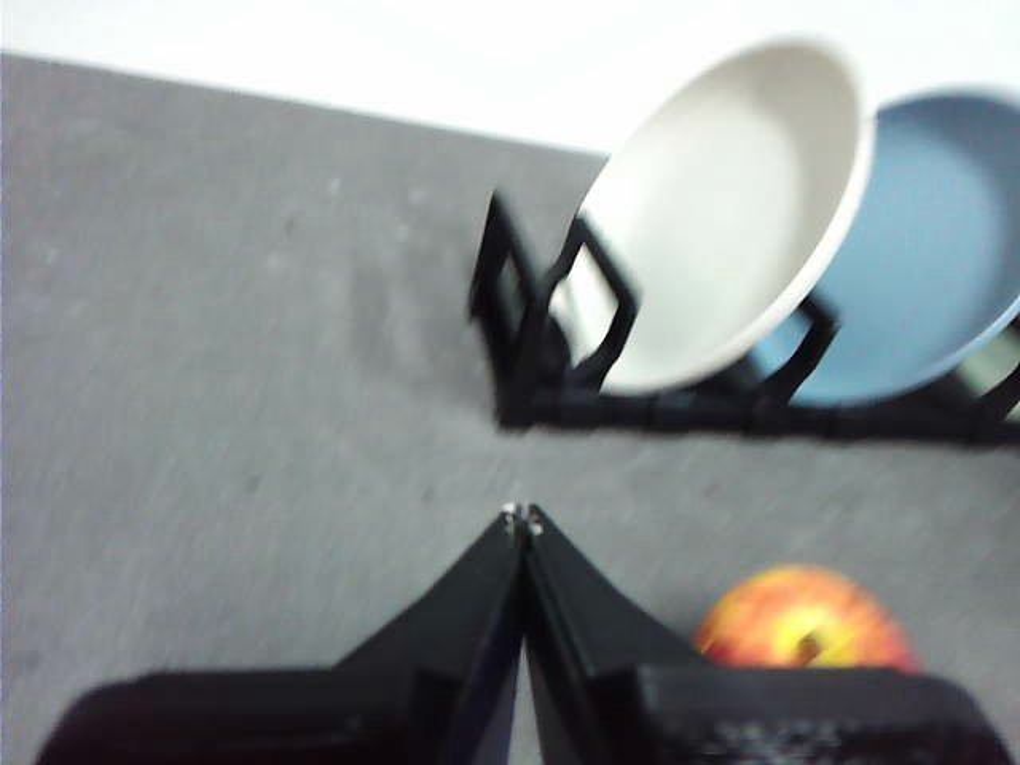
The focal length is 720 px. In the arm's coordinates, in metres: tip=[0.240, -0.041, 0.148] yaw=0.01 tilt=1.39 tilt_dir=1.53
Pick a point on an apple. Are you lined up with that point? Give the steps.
Apple: at (802, 619)
Spot straight below the gripper: below the picture
Gap right in the picture ≈ 0.110 m
Gap up in the picture ≈ 0.061 m
Picture right, in the arm's axes = (cos(yaw), sin(yaw)) = (cos(0.01), sin(0.01)) = (1.000, 0.010)
Picture up, in the arm's axes = (-sin(yaw), cos(yaw)) = (-0.010, 1.000)
Move = gap right * picture right + gap up * picture up = 0.110 * (1.000, 0.010) + 0.061 * (-0.010, 1.000) = (0.109, 0.062) m
Goal = tip + move = (0.240, -0.041) + (0.109, 0.062) = (0.349, 0.021) m
Length of the move = sqrt(0.109^2 + 0.062^2) = 0.125 m
Lined up (within 0.02 m)? 0.125 >= 0.02, so no
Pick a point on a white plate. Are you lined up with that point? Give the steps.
White plate: at (725, 225)
Spot straight below the gripper: below the picture
Gap right in the picture ≈ 0.122 m
Gap up in the picture ≈ 0.293 m
Picture right, in the arm's axes = (cos(yaw), sin(yaw)) = (cos(0.01), sin(0.01)) = (1.000, 0.010)
Picture up, in the arm's axes = (-sin(yaw), cos(yaw)) = (-0.010, 1.000)
Move = gap right * picture right + gap up * picture up = 0.122 * (1.000, 0.010) + 0.293 * (-0.010, 1.000) = (0.119, 0.294) m
Goal = tip + move = (0.240, -0.041) + (0.119, 0.294) = (0.359, 0.253) m
Length of the move = sqrt(0.119^2 + 0.294^2) = 0.317 m
Lined up (within 0.02 m)? 0.317 >= 0.02, so no
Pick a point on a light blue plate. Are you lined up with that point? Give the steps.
Light blue plate: at (939, 241)
Spot straight below the gripper: below the picture
Gap right in the picture ≈ 0.244 m
Gap up in the picture ≈ 0.296 m
Picture right, in the arm's axes = (cos(yaw), sin(yaw)) = (cos(0.01), sin(0.01)) = (1.000, 0.010)
Picture up, in the arm's axes = (-sin(yaw), cos(yaw)) = (-0.010, 1.000)
Move = gap right * picture right + gap up * picture up = 0.244 * (1.000, 0.010) + 0.296 * (-0.010, 1.000) = (0.241, 0.298) m
Goal = tip + move = (0.240, -0.041) + (0.241, 0.298) = (0.481, 0.257) m
Length of the move = sqrt(0.241^2 + 0.298^2) = 0.383 m
Lined up (within 0.02 m)? 0.383 >= 0.02, so no
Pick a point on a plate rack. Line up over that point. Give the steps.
Plate rack: at (687, 408)
Spot straight below the gripper: below the picture
Gap right in the picture ≈ 0.118 m
Gap up in the picture ≈ 0.233 m
Picture right, in the arm's axes = (cos(yaw), sin(yaw)) = (cos(0.01), sin(0.01)) = (1.000, 0.010)
Picture up, in the arm's axes = (-sin(yaw), cos(yaw)) = (-0.010, 1.000)
Move = gap right * picture right + gap up * picture up = 0.118 * (1.000, 0.010) + 0.233 * (-0.010, 1.000) = (0.116, 0.234) m
Goal = tip + move = (0.240, -0.041) + (0.116, 0.234) = (0.356, 0.193) m
Length of the move = sqrt(0.116^2 + 0.234^2) = 0.261 m
Lined up to begin with (within 0.02 m)? 0.261 >= 0.02, so no
